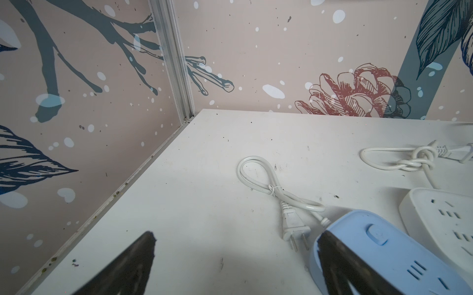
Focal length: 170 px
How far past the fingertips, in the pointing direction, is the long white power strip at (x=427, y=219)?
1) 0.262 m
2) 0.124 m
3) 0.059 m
3) 0.059 m
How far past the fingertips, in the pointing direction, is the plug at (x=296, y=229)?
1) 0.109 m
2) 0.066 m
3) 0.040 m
2) 0.066 m
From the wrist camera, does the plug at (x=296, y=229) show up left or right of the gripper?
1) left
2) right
2) right
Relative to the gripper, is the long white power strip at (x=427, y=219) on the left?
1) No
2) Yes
1) No
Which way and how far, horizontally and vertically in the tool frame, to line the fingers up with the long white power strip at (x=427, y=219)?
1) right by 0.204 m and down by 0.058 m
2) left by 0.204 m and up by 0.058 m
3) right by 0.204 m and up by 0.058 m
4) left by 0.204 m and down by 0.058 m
1) right by 0.204 m and down by 0.058 m
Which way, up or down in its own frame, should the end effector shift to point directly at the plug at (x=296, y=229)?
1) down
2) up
1) down
